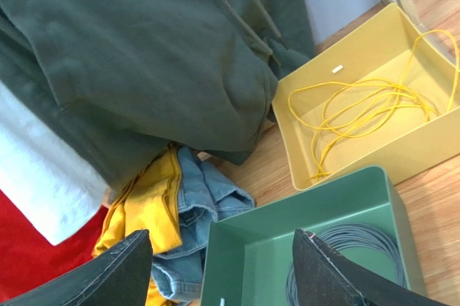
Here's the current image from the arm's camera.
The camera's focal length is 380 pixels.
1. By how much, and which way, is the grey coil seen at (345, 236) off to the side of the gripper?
12.5 centimetres to the right to line up with the grey coil seen at (345, 236).
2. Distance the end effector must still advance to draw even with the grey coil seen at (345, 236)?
I'd say 12.9 centimetres.
